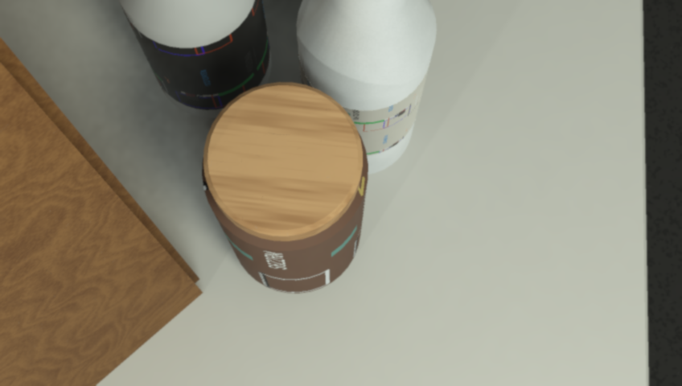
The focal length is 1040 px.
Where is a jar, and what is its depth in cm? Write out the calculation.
Location: (287, 184)
Opposite edges: (219, 222), (365, 148)
Apparent size = √((365 − 219)² + (222 − 148)²) = 164 px
True size ≈ 6.8 cm
Depth = focal length × true size / apparent size = 1040 × 6.8 / 164 = 43.1 cm
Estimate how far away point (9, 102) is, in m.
0.234
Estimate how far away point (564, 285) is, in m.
0.558
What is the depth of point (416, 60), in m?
0.433
